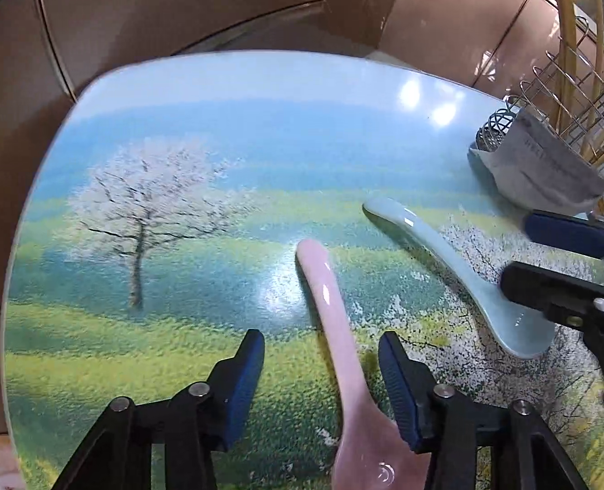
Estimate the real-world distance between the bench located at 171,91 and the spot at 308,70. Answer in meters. ~0.126 m
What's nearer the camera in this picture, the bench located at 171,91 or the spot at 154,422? The spot at 154,422 sits closer.
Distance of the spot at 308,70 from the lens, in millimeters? Looks like 227 mm.
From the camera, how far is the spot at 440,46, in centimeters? Approximately 82.0 cm.
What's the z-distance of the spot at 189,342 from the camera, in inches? Approximately 4.8 in.
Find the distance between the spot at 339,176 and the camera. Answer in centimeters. 17.5 cm or so.
